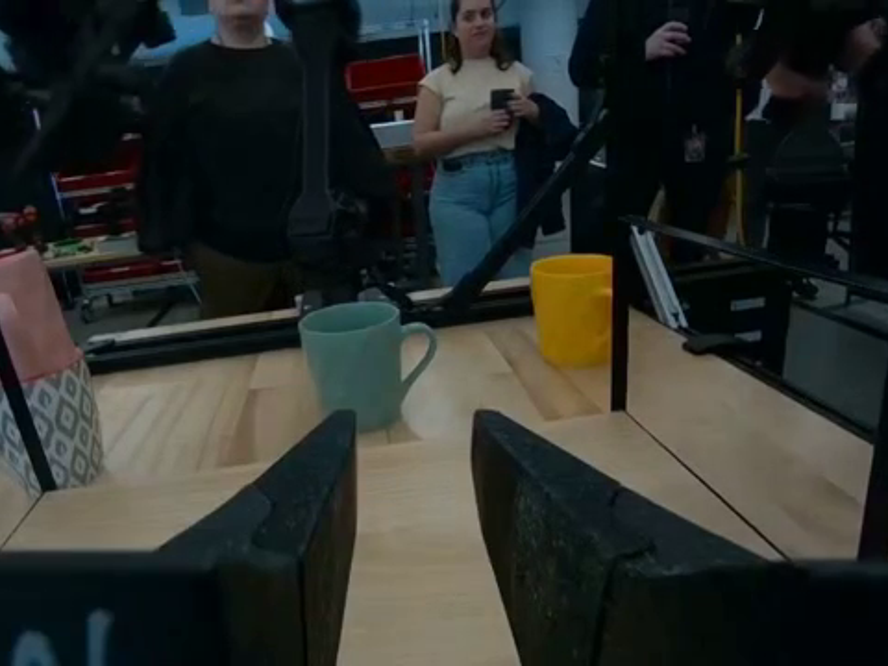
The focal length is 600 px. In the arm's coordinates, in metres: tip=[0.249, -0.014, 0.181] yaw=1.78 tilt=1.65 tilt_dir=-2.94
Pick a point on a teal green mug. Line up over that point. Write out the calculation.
Teal green mug: pixel (361, 363)
Where the gripper would land: below the image
Error right in the image ≈ -0.032 m
Error up in the image ≈ 0.390 m
Image right, in the arm's axes = (cos(yaw), sin(yaw)) = (cos(1.78), sin(1.78)) = (-0.208, 0.978)
Image up, in the arm's axes = (-sin(yaw), cos(yaw)) = (-0.978, -0.208)
Move = error right × image right + error up × image up = -0.032 × (-0.208, 0.978) + 0.390 × (-0.978, -0.208) = (-0.375, -0.112) m
Target = tip + move = (0.249, -0.014) + (-0.375, -0.112) = (-0.126, -0.126) m
Length of the move = √((-0.375)² + (-0.112)²) = 0.391 m
Lined up before the move (within 0.02 m)? 0.391 ≥ 0.02, so no
